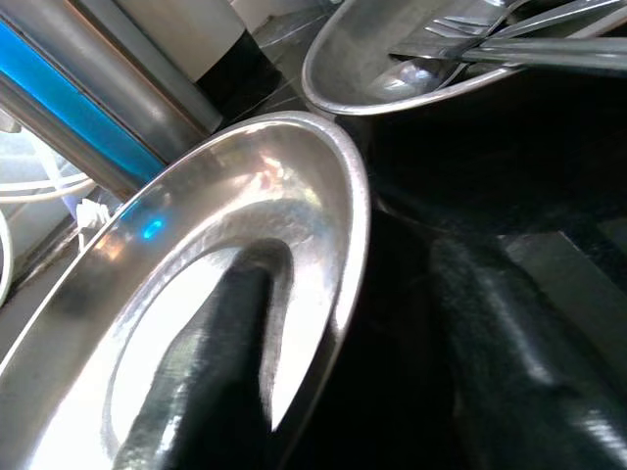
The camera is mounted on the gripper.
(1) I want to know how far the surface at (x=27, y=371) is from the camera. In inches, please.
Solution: About 7.5 inches.
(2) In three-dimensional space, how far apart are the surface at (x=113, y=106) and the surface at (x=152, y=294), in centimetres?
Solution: About 13.5 centimetres.
